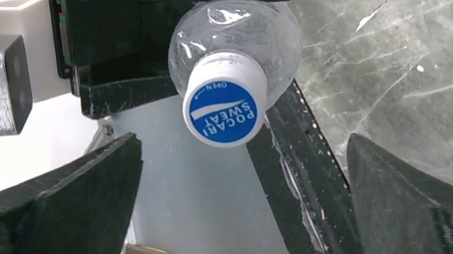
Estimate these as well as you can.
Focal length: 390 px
- Give me the range from the camera to the white cap. I need it in m.
- 0.137 meters
- Not the length, the width: how wide is the white cap (m)?
- 0.028 meters
- Compute the depth of the bottle in camera coordinates. I need it in m.
- 0.143 meters
